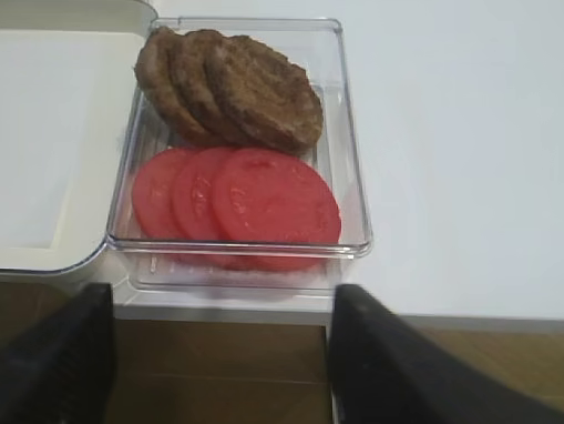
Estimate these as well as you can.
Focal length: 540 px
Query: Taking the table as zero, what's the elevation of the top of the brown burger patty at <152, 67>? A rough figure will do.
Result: It reaches 6 cm.
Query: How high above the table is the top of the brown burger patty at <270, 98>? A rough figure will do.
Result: It reaches 6 cm.
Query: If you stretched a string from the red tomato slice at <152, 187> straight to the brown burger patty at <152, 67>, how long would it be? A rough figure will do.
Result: It comes to 8 cm.
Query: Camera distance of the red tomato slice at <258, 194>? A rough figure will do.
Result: Around 31 cm.
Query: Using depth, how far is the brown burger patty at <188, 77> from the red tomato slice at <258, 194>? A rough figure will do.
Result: Around 8 cm, point to point.
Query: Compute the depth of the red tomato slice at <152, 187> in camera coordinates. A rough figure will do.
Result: Looks like 31 cm.
